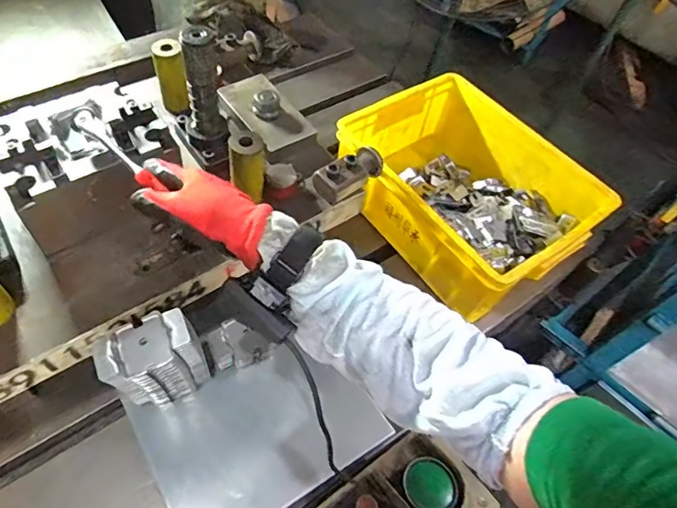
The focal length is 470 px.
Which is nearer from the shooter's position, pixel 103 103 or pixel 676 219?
pixel 103 103

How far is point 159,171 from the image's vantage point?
1.448 ft

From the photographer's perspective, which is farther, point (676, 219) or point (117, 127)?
point (676, 219)

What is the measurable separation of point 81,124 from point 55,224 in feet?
0.370

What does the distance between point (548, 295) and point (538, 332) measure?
0.230m

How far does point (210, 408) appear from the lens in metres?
0.588

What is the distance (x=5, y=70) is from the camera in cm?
100.2

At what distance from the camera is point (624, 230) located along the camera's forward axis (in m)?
0.889

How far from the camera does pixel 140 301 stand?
0.505 m

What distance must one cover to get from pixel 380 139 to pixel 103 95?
18.14 inches

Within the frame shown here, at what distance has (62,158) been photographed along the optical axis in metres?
0.477

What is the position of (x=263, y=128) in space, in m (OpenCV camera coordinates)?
(-0.107, -0.178, 0.653)

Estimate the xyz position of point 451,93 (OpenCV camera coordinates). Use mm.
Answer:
(197, -284, 840)

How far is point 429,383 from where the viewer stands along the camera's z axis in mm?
362

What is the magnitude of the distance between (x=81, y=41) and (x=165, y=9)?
0.225 m

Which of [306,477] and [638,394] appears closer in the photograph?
[306,477]

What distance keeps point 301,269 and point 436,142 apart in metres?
0.637

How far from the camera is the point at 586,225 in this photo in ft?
2.249

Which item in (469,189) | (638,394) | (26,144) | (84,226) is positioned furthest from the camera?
(638,394)

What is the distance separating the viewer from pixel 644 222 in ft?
2.799

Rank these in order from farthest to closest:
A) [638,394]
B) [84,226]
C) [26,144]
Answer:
[638,394] → [84,226] → [26,144]

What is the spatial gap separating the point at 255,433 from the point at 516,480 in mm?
355

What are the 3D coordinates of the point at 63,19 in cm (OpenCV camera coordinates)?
(-66.6, -56.7, 105.8)
